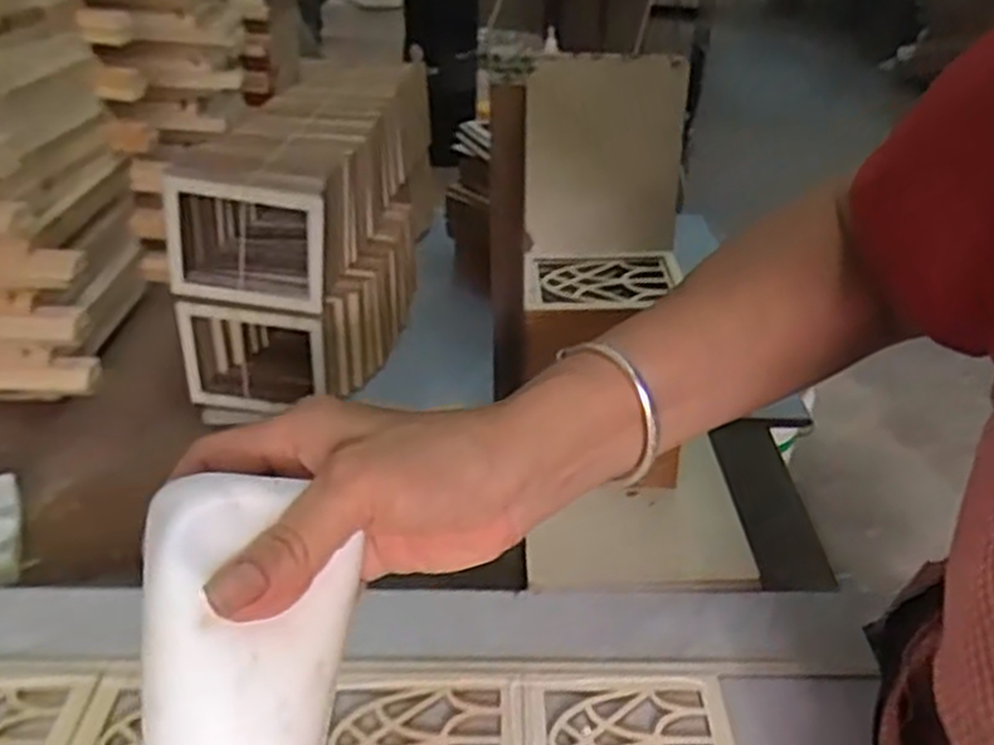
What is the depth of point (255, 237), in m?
0.523
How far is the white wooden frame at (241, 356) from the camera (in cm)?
56.3
